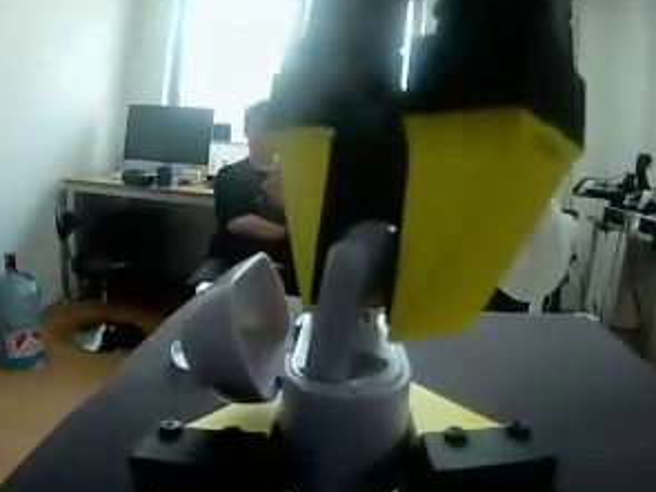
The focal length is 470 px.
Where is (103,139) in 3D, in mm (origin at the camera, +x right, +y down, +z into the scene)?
(-1405, -641, 2628)

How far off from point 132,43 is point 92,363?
209.7 centimetres

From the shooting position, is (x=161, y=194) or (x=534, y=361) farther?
(x=161, y=194)

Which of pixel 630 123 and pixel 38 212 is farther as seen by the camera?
pixel 630 123

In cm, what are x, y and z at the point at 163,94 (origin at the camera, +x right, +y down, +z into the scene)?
(-108.6, -97.3, 282.2)

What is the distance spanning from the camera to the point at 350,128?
8.2 cm

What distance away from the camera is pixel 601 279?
2.32 m

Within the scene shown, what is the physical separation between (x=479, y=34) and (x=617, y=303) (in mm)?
2593

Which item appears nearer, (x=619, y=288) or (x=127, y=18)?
(x=619, y=288)

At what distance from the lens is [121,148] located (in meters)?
2.85

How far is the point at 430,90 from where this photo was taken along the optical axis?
0.205ft

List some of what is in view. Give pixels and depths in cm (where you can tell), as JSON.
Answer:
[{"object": "case", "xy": [343, 406]}, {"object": "white earbud", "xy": [354, 277], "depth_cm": 7.8}]

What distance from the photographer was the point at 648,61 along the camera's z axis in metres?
2.36

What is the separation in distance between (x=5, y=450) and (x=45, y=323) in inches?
42.47

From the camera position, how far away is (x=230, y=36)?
2.76 meters

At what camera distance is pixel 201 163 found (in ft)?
8.66

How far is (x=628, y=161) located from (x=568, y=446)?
2932 millimetres

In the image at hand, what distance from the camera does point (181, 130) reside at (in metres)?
2.63
